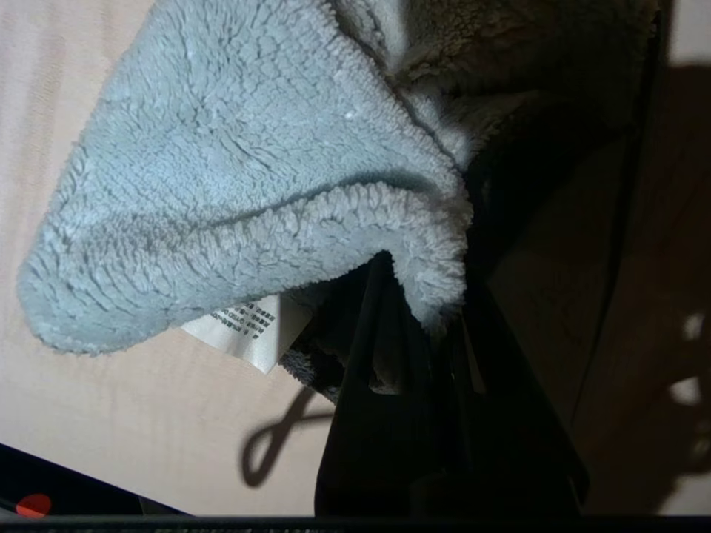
the point at (627,160) depth (from camera)	13.4 cm
the cloth at (245,192) depth (from camera)	12.0 cm
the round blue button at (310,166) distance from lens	not in the image
